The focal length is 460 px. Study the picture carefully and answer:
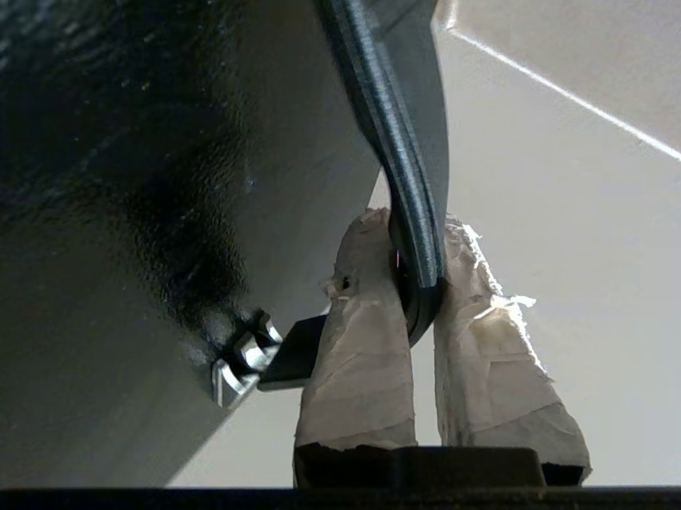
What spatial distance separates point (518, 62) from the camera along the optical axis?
41.6 cm

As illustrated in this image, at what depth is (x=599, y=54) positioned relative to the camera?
35.5 cm

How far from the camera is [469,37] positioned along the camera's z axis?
1.404 ft

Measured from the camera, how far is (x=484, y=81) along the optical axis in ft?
1.372

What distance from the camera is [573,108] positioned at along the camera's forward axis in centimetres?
41.8
